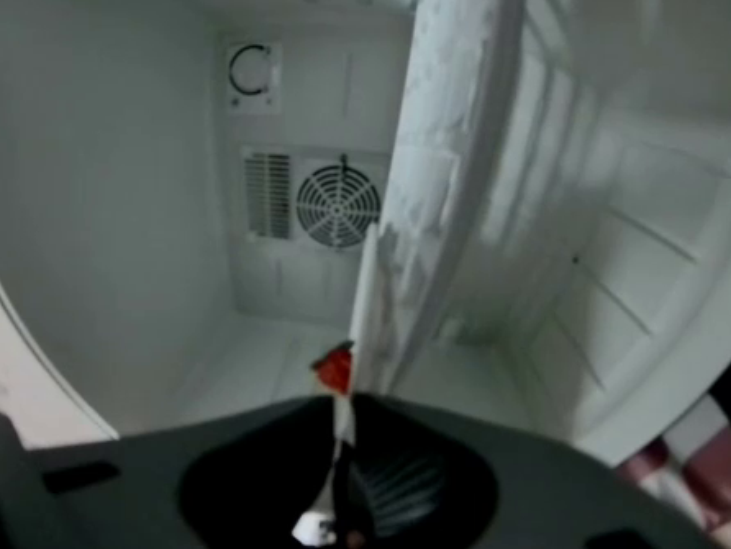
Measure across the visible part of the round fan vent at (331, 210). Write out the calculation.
Real span: about 8.1 cm
Edges: (307, 235), (366, 176)
Span in pixels = sqrt((366 - 307)^2 + (235 - 176)^2) = 83 px
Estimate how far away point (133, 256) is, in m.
0.146
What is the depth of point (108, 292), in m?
0.128
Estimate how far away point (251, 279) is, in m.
0.290
